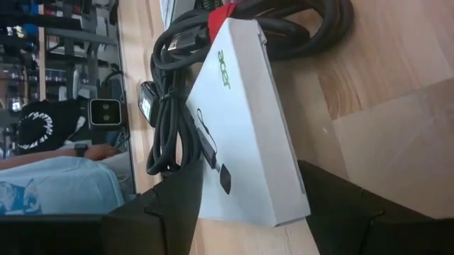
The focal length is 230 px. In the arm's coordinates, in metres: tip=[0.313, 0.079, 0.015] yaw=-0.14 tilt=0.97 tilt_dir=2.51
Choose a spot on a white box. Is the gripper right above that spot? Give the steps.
White box: pixel (247, 121)
Where the gripper would land: (250, 168)
Offset right in the picture ≈ 0.016 m
Offset up in the picture ≈ 0.020 m
Picture right, in the arm's axes = (cos(yaw), sin(yaw)) = (cos(-0.14), sin(-0.14)) = (0.990, -0.140)
Picture up, in the arm's axes = (-sin(yaw), cos(yaw)) = (0.140, 0.990)
Move = offset right × picture right + offset up × picture up = 0.016 × (0.990, -0.140) + 0.020 × (0.140, 0.990) = (0.019, 0.018) m
New position = tip + move = (0.313, 0.079) + (0.019, 0.018) = (0.332, 0.097) m
Distance to move = √(0.019² + 0.018²) = 0.026 m
Lined up (within 0.02 m)? 0.026 ≥ 0.02, so no
